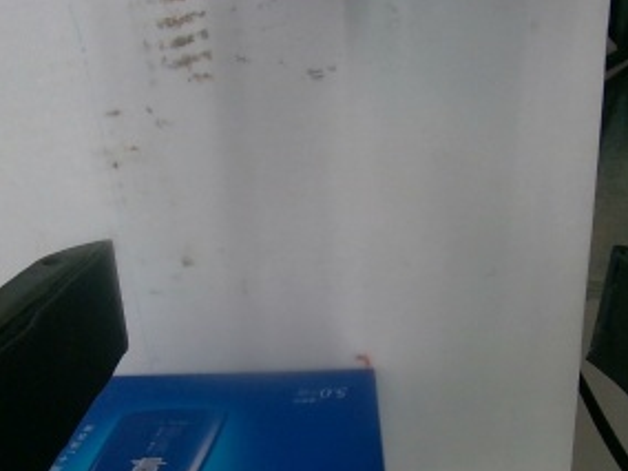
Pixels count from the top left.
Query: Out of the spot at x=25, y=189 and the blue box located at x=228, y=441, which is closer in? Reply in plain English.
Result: Going with the blue box located at x=228, y=441.
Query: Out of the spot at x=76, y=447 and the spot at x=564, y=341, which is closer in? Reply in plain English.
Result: Going with the spot at x=76, y=447.
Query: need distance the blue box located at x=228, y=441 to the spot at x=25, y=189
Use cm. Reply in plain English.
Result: Around 20.6 cm.
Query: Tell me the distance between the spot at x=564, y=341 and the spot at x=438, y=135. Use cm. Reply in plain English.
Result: Roughly 16.3 cm.
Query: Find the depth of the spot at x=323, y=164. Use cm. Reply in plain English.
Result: 29.5 cm.
